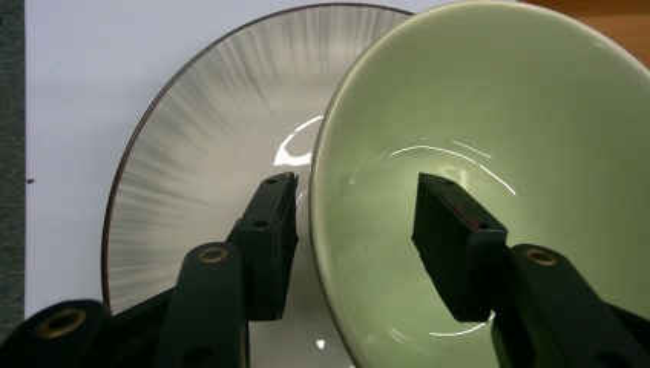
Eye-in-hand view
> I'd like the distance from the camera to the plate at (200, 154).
The camera is 12.5cm from the plate at (200, 154).
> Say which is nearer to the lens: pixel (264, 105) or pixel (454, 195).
Pixel (454, 195), I think.
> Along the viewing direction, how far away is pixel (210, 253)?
It's 6.8cm away.
